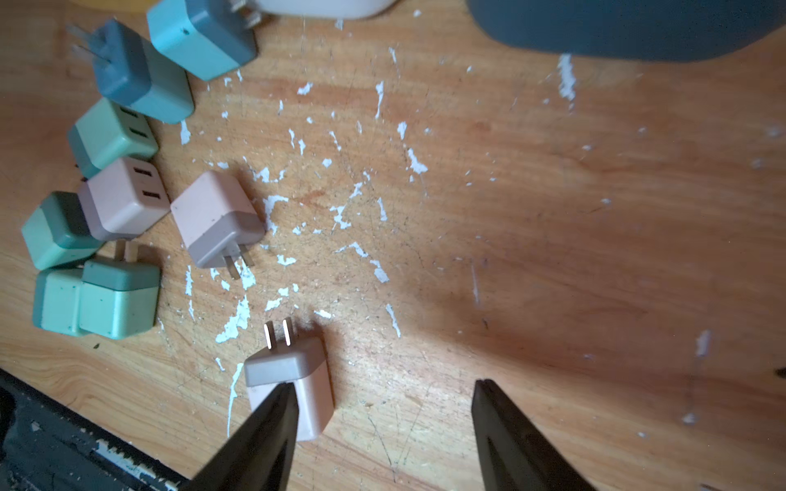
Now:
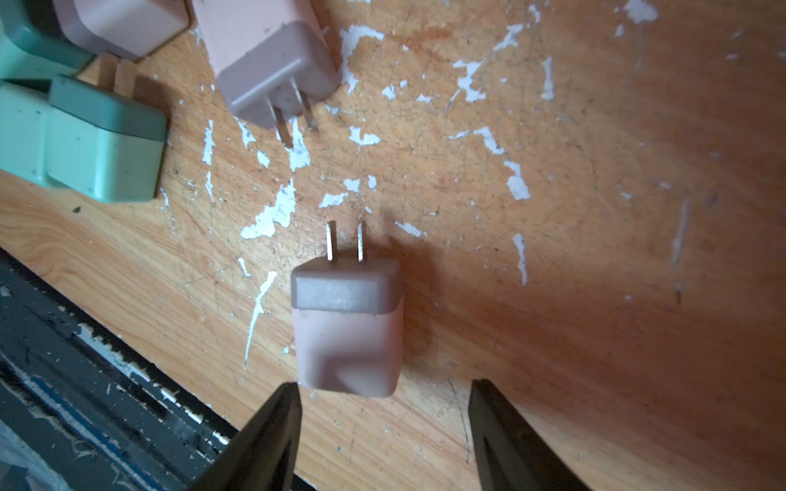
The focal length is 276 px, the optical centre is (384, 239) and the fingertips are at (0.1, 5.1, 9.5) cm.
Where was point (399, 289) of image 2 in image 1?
[319, 357]
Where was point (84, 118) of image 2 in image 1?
[105, 286]
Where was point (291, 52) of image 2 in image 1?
[228, 229]
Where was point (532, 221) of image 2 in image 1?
[394, 294]
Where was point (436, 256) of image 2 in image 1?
[343, 329]
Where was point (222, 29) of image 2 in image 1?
[188, 222]
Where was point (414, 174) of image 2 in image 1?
[320, 278]
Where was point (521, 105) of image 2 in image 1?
[371, 226]
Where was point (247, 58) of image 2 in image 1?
[203, 237]
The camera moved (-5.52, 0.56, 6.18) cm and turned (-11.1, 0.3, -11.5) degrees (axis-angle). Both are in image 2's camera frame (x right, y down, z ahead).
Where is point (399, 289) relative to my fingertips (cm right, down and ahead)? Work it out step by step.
Match in image 1: (319, 357)
Lens distortion: small
Corrected for the turn = (319, 357) rotated by (11.1, -0.3, 11.5) degrees = (305, 284)
Parallax in x = 305 − 399 = -94 px
Pixels from centre = 305 − 384 = -79 px
Depth = (focal length × move right − pixels from centre × move ahead) ÷ parallax = (276 × (-5.52) − (-79) × 6.18) ÷ (-94) = (-1523.52 − (-488.22)) ÷ (-94) = -1035.3 ÷ (-94) = 11.0 cm
Right of the camera = (x − centre x) × depth ÷ focal length = (399 − 384) × 11.0 ÷ 276 = 0.6 cm
Down from the camera = (y − centre y) × depth ÷ focal length = (289 − 239) × 11.0 ÷ 276 = 2.0 cm
From the fingertips = (right, down, depth) − fingertips = (0.6, 2.0, 11.0) − (0.1, 5.1, 9.5) = (0.5, -3.1, 1.5) cm
Between the fingers? no
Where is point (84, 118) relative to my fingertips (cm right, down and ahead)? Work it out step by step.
Match in image 1: (105, 286)
Lens distortion: small, but non-square pixels can throw off triangulation
Estimated depth ≈ 12.2 cm
Right of the camera ≈ -13.3 cm
Down from the camera ≈ -5.0 cm
From the fingertips = (right, down, depth) − fingertips = (-13.3, -5.0, 12.2) − (0.1, 5.1, 9.5) = (-13.4, -10.1, 2.7) cm
Between the fingers? no
